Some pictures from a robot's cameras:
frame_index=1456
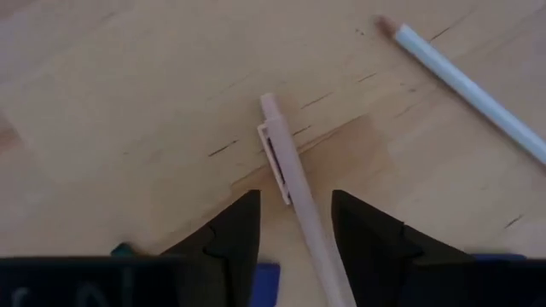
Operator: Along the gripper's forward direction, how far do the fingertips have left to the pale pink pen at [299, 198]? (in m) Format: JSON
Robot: {"value_m": 0.021}
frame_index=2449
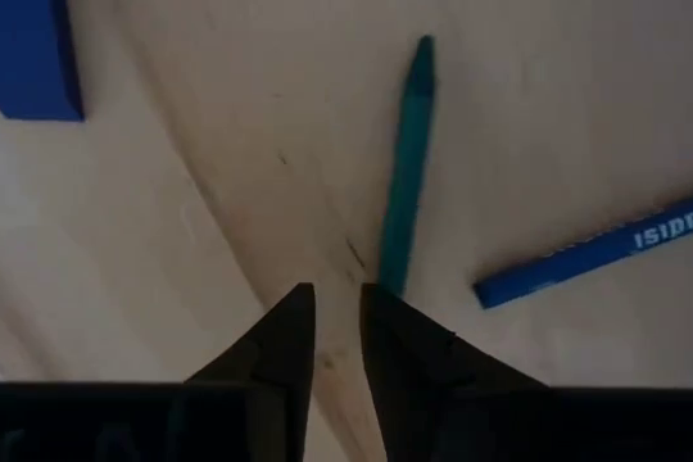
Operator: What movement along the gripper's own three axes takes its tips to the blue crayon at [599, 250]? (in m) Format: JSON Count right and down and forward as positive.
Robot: {"right_m": 0.064, "down_m": -0.016, "forward_m": 0.000}
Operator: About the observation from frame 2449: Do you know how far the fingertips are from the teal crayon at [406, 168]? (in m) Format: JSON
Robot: {"value_m": 0.039}
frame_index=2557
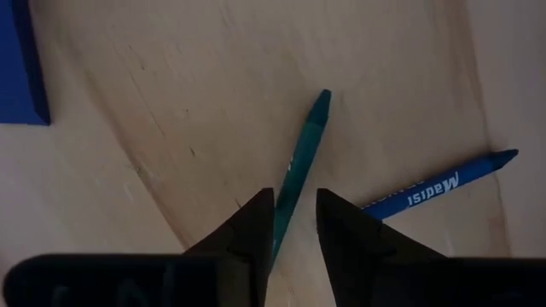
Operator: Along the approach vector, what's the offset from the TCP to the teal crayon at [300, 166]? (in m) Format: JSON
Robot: {"value_m": 0.006}
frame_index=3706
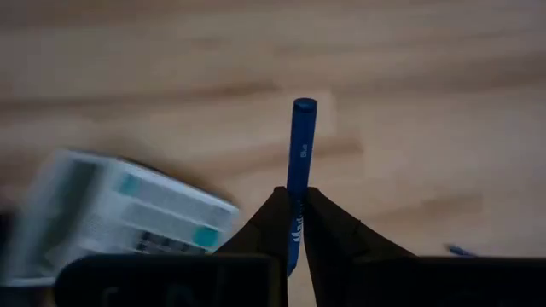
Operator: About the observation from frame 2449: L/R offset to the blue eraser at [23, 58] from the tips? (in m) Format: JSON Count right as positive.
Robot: {"right_m": -0.077}
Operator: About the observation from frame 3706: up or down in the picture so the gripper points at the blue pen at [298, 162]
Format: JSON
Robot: {"value": "up"}
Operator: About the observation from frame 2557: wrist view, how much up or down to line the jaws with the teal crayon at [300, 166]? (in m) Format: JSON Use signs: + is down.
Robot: {"down_m": -0.014}
